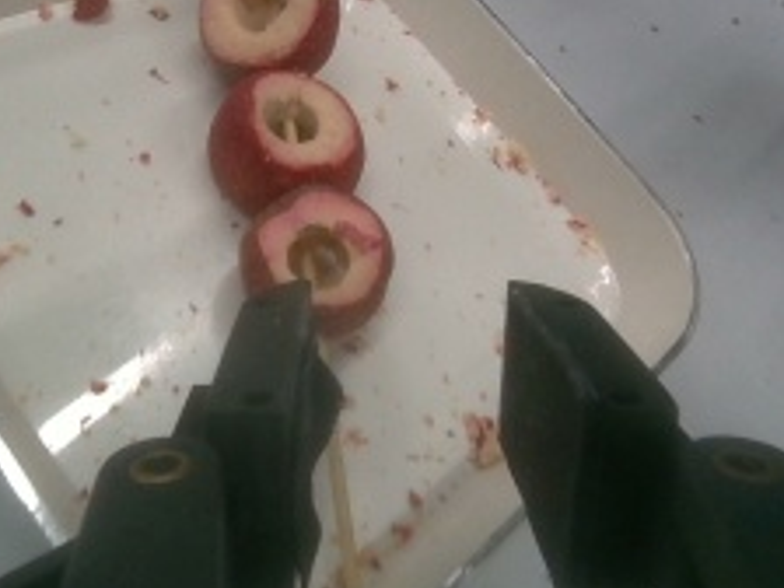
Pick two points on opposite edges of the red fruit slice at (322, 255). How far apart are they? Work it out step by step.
Real span ~ 2.5 cm
Edges: (257, 220), (383, 289)
Apparent span = sqrt((383 - 257)**2 + (289 - 220)**2) = 144 px
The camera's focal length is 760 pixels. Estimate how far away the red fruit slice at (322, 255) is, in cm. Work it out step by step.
Distance from the camera = focal length * real span / apparent span = 760 * 2.5 / 144 = 13.2 cm
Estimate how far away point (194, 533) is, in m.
0.060
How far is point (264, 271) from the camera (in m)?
0.134
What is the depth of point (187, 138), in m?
0.161
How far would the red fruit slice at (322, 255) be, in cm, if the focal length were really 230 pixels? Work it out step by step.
Distance from the camera = focal length * real span / apparent span = 230 * 2.5 / 144 = 4.0 cm
